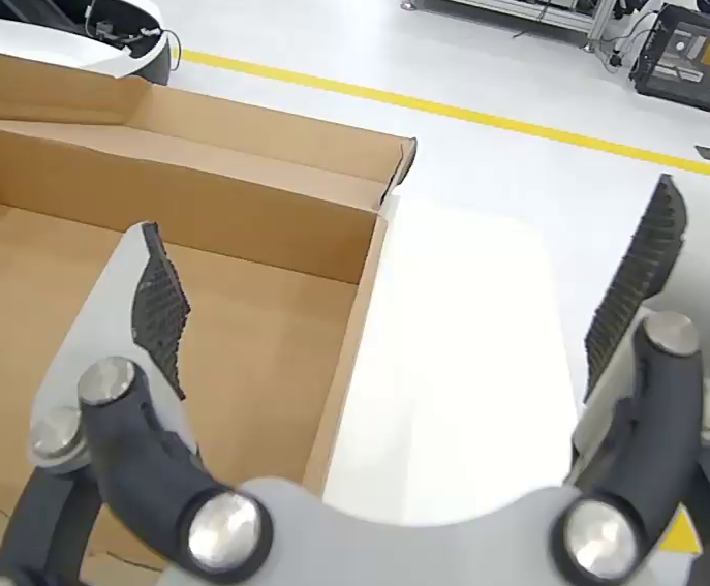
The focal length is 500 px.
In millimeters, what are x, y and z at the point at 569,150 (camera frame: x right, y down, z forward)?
(835, -551, 1845)

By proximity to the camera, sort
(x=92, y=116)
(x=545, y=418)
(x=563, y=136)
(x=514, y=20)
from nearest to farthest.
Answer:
1. (x=545, y=418)
2. (x=92, y=116)
3. (x=563, y=136)
4. (x=514, y=20)

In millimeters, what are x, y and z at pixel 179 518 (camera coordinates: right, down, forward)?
(-22, 28, 71)

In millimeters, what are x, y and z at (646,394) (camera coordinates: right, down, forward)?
(44, 16, 74)

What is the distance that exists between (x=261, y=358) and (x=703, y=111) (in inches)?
112.98

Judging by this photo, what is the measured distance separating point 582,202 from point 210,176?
1604mm

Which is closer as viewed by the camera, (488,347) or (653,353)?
(653,353)

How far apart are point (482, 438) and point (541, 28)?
3.08 meters

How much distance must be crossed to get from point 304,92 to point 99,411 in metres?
1.99

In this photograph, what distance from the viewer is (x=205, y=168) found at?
1.121 feet

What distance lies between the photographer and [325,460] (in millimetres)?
224

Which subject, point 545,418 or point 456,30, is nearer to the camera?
point 545,418

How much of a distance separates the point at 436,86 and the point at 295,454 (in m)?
2.05

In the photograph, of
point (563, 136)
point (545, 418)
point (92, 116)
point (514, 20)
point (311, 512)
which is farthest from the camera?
point (514, 20)

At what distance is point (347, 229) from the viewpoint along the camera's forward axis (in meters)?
0.34

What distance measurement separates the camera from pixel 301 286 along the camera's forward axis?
1.209 ft

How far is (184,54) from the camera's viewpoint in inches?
78.07

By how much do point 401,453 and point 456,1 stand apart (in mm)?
3103

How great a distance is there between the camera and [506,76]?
2.20 m

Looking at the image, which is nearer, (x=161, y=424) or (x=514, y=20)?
(x=161, y=424)

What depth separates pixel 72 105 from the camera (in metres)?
0.46

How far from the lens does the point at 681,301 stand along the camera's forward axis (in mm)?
84

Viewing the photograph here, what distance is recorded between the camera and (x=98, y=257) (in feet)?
1.22
